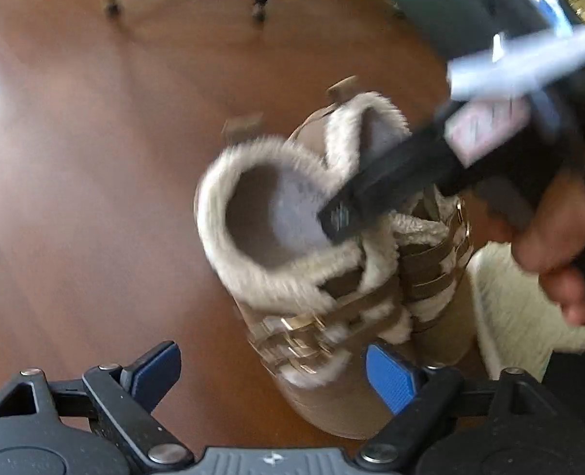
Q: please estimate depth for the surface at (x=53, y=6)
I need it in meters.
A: 0.531 meters
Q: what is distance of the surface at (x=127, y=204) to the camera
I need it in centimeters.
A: 37.5 centimeters
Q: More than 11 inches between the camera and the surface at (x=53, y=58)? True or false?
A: true
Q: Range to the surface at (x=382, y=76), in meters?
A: 0.516 meters
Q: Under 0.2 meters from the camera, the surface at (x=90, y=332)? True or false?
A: false
